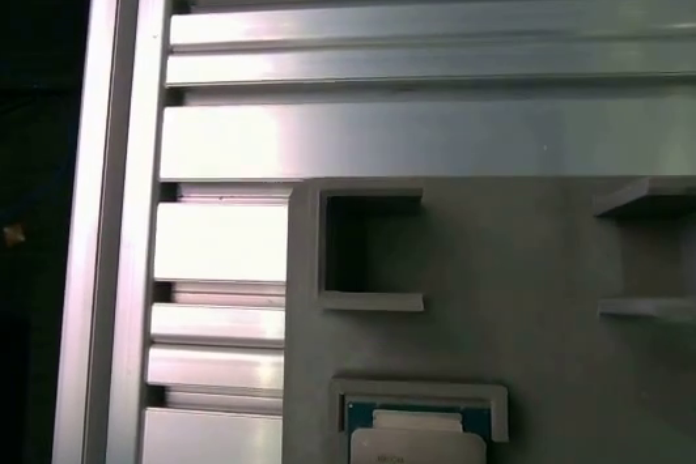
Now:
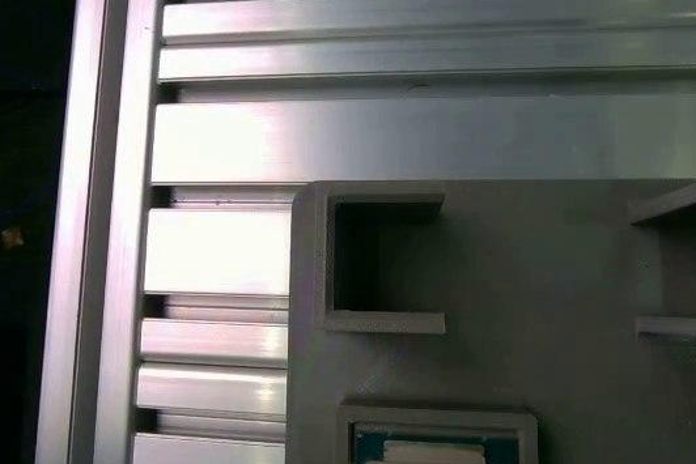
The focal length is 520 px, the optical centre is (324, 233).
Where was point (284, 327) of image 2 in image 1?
[282, 311]
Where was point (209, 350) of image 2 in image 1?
[214, 332]
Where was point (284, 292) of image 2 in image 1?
[282, 279]
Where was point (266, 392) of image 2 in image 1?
[265, 370]
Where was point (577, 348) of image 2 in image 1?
[546, 328]
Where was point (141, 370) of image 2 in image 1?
[152, 350]
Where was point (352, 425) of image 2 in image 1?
[342, 396]
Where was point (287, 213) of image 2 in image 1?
[284, 207]
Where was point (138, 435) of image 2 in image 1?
[148, 410]
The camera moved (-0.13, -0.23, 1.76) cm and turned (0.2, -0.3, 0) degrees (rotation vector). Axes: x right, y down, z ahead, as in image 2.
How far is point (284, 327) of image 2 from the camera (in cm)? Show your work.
Same point in image 1: (282, 311)
Lens distortion: small
Without the rotation = (282, 311) rotated by (-0.2, 0.3, 0) degrees = (285, 313)
Parallax in y = 313 - 327 = -14 px
Pixels from centre = 313 - 233 = 80 px
Depth = (focal length * move down - pixels from centre * move ahead) / parallax = (520 * (-0.23) - 80 * 1.76) / (-14) = (-119.6 - 140.8) / (-14) = -260.4 / (-14) = 18.6 cm
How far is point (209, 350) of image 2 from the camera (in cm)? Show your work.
Same point in image 1: (214, 332)
Lens distortion: small
Without the rotation = (214, 332) rotated by (-0.2, 0.3, 0) degrees = (217, 334)
Parallax in y = 334 - 350 = -16 px
Pixels from centre = 334 - 233 = 101 px
Depth = (focal length * move down - pixels from centre * move ahead) / parallax = (520 * (-0.23) - 101 * 1.76) / (-16) = (-119.6 - 177.76) / (-16) = -297.36 / (-16) = 18.6 cm
